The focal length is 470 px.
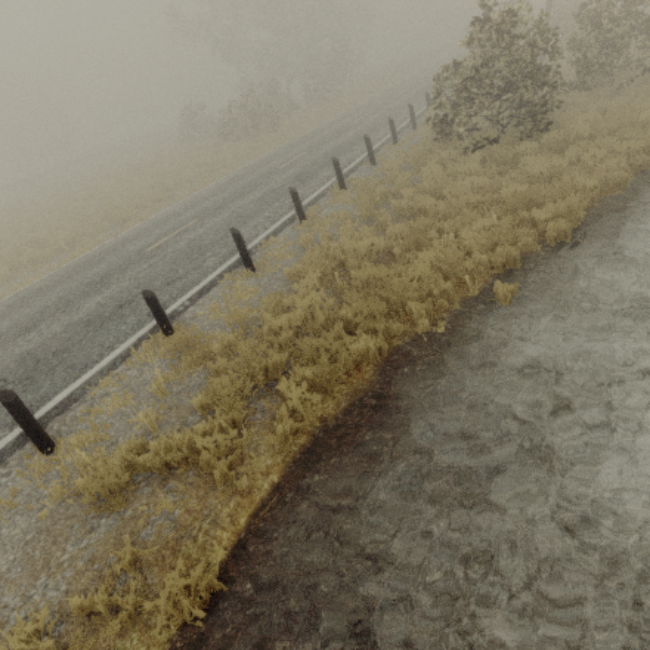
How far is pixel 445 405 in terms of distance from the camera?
18.5ft

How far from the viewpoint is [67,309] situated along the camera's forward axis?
11.1 m

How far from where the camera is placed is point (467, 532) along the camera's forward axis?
14.0 feet

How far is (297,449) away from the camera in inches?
225

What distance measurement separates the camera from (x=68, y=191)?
32.6 meters

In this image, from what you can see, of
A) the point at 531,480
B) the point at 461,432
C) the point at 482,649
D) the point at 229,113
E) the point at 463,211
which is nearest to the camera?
the point at 482,649

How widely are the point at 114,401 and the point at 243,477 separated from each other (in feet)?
9.97

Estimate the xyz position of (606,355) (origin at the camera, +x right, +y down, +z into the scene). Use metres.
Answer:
(3.44, 0.37, 5.56)

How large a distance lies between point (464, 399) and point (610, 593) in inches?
95.7

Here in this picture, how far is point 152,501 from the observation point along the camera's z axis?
5483 mm

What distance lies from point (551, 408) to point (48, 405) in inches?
287

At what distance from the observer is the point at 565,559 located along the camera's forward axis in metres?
3.82

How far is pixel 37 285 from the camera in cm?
1391

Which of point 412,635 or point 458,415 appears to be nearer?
point 412,635

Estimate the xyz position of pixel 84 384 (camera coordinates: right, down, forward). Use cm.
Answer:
(-387, 96, 805)

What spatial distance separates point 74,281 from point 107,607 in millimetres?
10312

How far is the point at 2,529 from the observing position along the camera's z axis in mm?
5839

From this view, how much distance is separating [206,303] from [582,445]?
7.32m

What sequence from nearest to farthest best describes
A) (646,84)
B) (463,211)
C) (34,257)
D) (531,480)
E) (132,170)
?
(531,480) < (463,211) < (646,84) < (34,257) < (132,170)

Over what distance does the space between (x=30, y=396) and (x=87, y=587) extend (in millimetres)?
4365

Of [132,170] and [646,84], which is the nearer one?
[646,84]

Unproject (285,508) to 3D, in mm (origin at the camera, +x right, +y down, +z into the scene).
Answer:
(-390, 1912, 5080)

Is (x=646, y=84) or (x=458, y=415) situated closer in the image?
(x=458, y=415)
